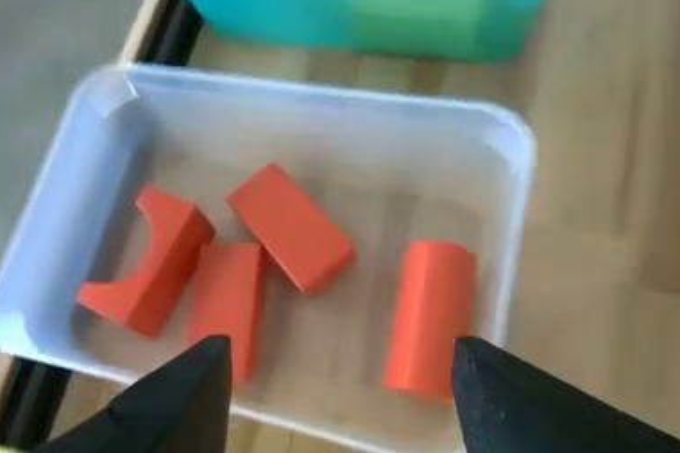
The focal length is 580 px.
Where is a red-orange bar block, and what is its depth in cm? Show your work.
Pixel: (229, 296)
Edge pixels: (193, 306), (262, 316)
Size in pixels = sqrt((262 - 193)^2 + (316 - 306)^2) = 70 px
Real size: about 3.0 cm
Distance = focal length * real size / size in pixels = 580 * 3.0 / 70 = 24.9 cm
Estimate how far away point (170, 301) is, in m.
0.265
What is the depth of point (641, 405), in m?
0.222
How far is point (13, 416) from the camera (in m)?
0.259
